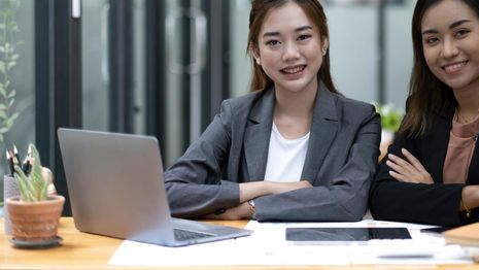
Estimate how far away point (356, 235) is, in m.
2.891
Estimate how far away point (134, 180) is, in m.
2.827
